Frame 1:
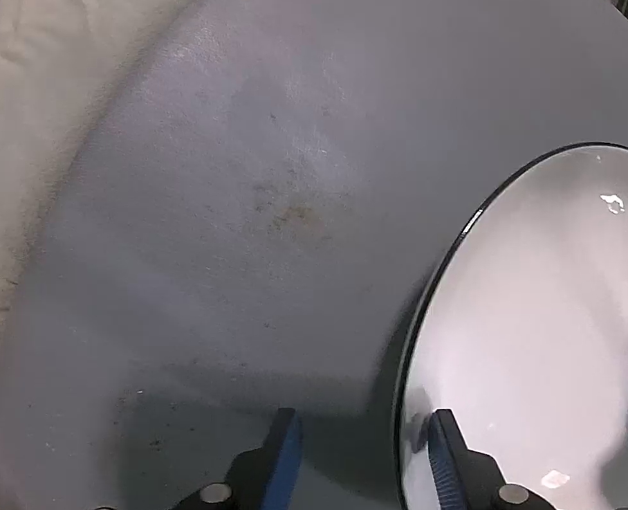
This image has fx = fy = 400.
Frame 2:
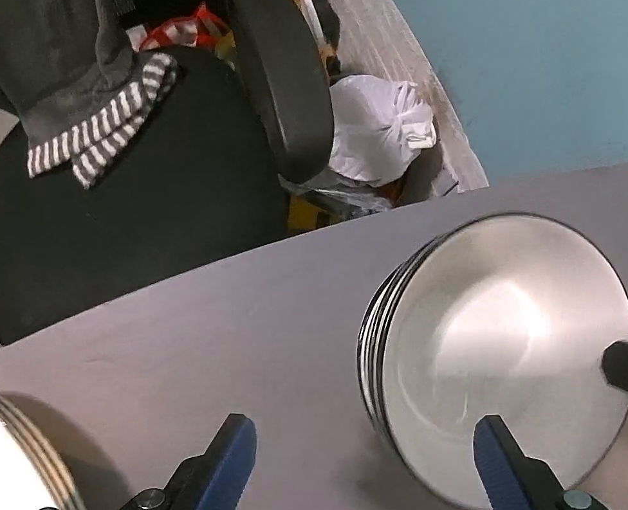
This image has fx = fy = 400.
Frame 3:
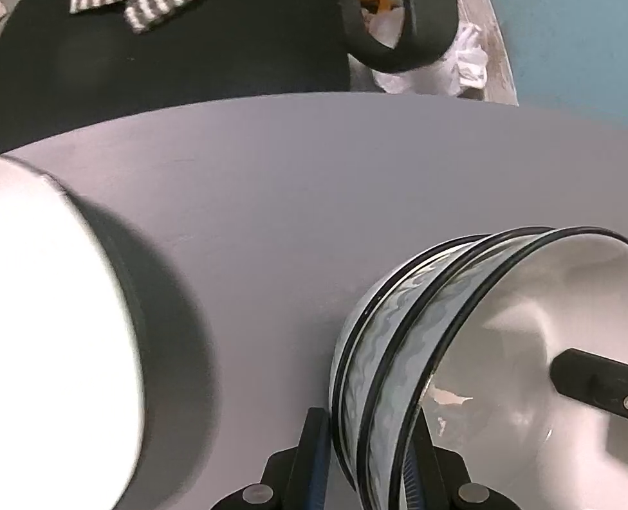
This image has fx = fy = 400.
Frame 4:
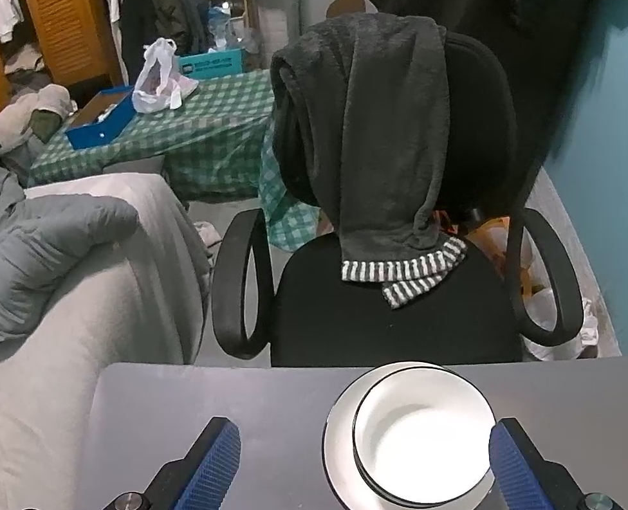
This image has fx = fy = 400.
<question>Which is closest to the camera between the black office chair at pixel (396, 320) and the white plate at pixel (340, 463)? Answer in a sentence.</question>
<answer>The nearer to the camera, of the black office chair at pixel (396, 320) and the white plate at pixel (340, 463), is the white plate.</answer>
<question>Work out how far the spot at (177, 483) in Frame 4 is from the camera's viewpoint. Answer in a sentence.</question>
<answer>From the lens, the spot at (177, 483) in Frame 4 is about 8.4 cm away.</answer>
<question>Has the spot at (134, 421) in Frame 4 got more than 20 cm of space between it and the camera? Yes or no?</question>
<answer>yes</answer>
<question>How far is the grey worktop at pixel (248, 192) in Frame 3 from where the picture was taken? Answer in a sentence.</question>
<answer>The grey worktop at pixel (248, 192) in Frame 3 is at a depth of 18.0 cm.</answer>
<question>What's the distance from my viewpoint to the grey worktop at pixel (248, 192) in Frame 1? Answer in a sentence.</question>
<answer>Relative to the camera, the grey worktop at pixel (248, 192) in Frame 1 sits at a depth of 12.5 cm.</answer>
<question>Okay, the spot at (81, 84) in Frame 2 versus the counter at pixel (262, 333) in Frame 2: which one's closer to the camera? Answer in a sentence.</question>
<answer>Between the spot at (81, 84) in Frame 2 and the counter at pixel (262, 333) in Frame 2, the one closer to the camera is the counter at pixel (262, 333) in Frame 2.</answer>
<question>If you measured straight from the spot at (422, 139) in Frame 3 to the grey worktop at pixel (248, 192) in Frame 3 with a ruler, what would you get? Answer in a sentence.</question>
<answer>A string stretched from the spot at (422, 139) in Frame 3 to the grey worktop at pixel (248, 192) in Frame 3 would measure 9.4 cm.</answer>
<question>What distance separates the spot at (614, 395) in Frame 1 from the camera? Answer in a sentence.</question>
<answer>The estimated depth of the spot at (614, 395) in Frame 1 from the camera is 11.9 cm.</answer>
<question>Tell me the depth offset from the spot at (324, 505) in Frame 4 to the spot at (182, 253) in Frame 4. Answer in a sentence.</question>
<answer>The spot at (182, 253) in Frame 4 sits deeper in the scene than the spot at (324, 505) in Frame 4, by 83.0 cm.</answer>
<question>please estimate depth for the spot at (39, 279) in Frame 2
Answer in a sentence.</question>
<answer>Measured from the camera, the spot at (39, 279) in Frame 2 is 42.7 cm away.</answer>
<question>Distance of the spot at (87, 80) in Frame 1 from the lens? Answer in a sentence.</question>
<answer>From the lens, the spot at (87, 80) in Frame 1 is about 12.3 cm away.</answer>
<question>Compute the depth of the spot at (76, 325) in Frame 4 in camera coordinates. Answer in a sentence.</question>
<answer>The camera is separated from the spot at (76, 325) in Frame 4 by 76.1 cm.</answer>
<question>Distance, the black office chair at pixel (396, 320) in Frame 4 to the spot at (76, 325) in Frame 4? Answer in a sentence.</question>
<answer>The direct distance between the black office chair at pixel (396, 320) in Frame 4 and the spot at (76, 325) in Frame 4 works out to 69.3 cm.</answer>
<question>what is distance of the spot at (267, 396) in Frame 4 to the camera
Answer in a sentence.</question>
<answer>In camera coordinates, the spot at (267, 396) in Frame 4 has a depth of 40.3 cm.</answer>
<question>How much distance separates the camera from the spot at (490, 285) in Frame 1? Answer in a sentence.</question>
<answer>From the lens, the spot at (490, 285) in Frame 1 is about 11.2 cm away.</answer>
